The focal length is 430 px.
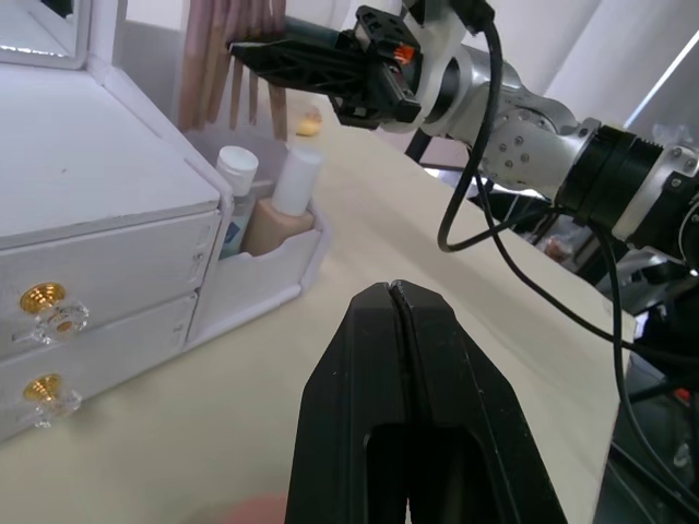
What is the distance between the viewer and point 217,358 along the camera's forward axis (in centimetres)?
27.3

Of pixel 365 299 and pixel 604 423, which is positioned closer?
pixel 365 299

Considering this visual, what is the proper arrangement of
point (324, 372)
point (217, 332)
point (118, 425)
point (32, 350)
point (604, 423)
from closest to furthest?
1. point (324, 372)
2. point (32, 350)
3. point (118, 425)
4. point (217, 332)
5. point (604, 423)

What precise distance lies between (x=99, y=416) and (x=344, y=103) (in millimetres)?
220

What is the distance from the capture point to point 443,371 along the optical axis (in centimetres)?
6.4

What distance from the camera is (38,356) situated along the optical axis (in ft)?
0.562

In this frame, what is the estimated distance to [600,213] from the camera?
272mm

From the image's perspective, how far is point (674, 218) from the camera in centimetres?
24.9

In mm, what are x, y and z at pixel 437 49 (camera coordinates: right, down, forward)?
(53, -118, 246)

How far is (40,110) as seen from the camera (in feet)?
0.639

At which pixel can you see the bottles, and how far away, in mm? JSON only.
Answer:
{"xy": [285, 198], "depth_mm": 288}

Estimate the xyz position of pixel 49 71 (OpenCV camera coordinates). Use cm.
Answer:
(-15.4, -9.5, 22.3)

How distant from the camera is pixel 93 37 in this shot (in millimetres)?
230

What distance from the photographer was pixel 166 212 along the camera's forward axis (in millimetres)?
179

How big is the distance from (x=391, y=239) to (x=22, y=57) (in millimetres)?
357

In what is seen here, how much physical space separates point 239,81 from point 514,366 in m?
0.329

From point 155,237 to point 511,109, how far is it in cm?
22.9
